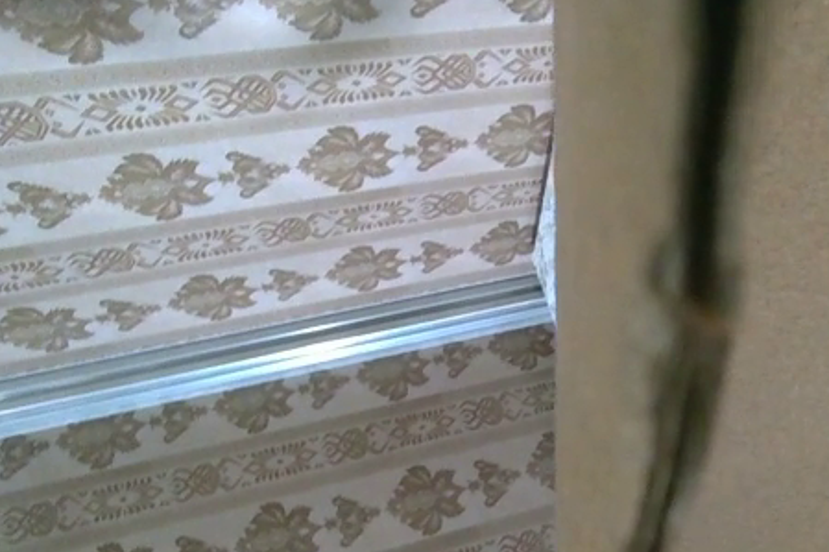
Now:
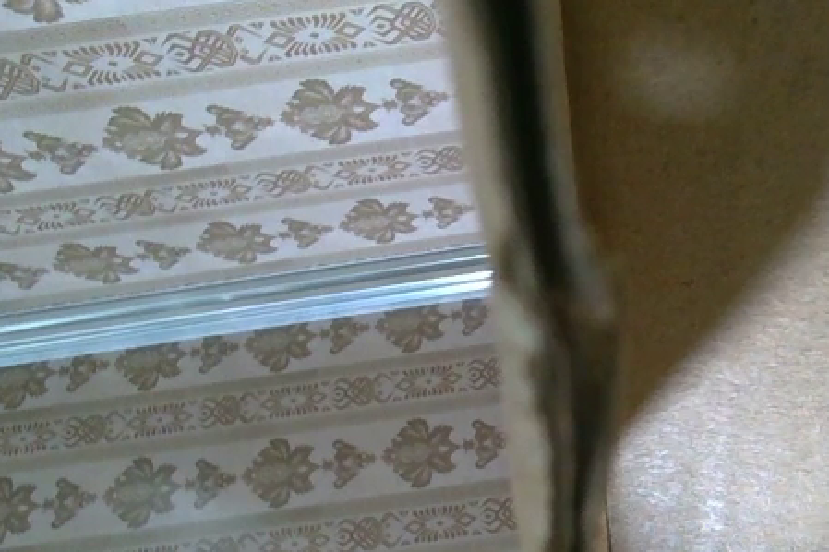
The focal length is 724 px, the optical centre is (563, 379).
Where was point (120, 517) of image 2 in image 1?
out of view
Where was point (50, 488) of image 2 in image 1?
out of view
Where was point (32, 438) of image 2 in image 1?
out of view
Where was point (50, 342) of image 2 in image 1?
out of view
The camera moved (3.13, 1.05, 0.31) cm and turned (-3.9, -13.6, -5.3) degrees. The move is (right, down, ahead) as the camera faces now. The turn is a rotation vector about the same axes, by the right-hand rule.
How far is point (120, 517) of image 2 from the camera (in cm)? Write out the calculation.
Same point in image 1: out of view, so can't triangulate
Depth by eye ≈ 67.8 cm
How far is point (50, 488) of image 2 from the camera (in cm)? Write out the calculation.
Same point in image 1: out of view, so can't triangulate
Depth by eye ≈ 68.9 cm
